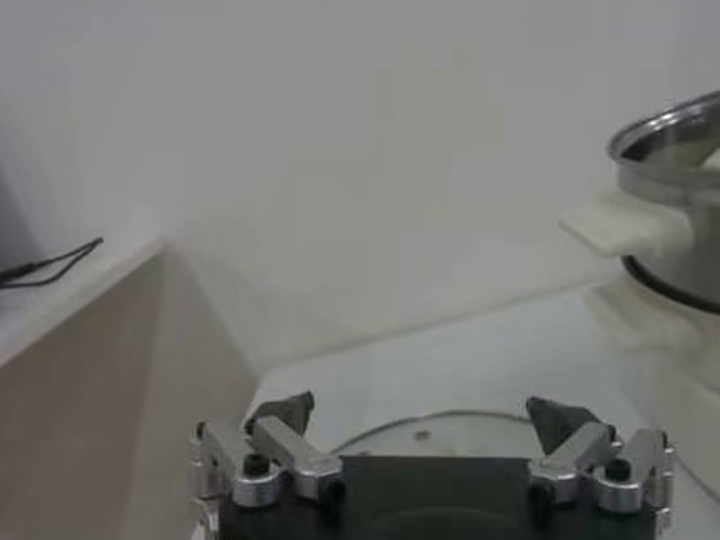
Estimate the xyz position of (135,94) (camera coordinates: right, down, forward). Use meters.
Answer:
(-0.248, -0.195, 0.626)

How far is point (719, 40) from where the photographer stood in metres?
0.550

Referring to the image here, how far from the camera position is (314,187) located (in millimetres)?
643

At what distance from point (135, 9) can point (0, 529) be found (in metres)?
0.759

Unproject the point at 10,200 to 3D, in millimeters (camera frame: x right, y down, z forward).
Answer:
(-414, -82, 680)

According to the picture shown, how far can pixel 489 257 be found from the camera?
0.654 meters

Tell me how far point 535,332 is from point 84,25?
589 millimetres

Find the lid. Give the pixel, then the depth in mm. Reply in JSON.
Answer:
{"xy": [432, 437], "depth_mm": 473}

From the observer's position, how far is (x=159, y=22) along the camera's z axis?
59.9 cm

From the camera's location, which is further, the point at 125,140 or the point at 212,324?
the point at 212,324

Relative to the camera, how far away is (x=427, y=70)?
589mm

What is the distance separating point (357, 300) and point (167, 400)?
295 mm

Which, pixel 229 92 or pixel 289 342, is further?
pixel 289 342

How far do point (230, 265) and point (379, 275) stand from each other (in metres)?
0.182

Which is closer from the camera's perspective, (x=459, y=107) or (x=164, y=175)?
(x=459, y=107)

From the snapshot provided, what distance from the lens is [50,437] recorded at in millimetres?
781

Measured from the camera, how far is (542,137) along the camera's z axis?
602 millimetres

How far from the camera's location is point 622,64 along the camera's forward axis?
56.7 centimetres
